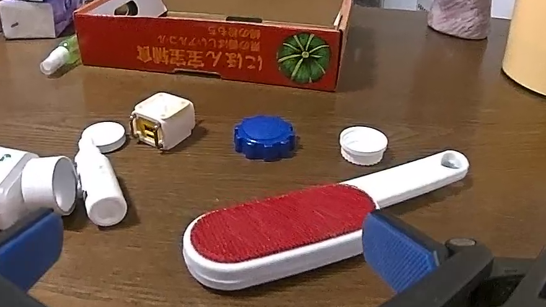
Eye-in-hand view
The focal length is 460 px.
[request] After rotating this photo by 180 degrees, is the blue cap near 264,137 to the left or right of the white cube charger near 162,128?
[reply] left
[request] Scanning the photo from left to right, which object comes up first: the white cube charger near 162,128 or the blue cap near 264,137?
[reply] the white cube charger
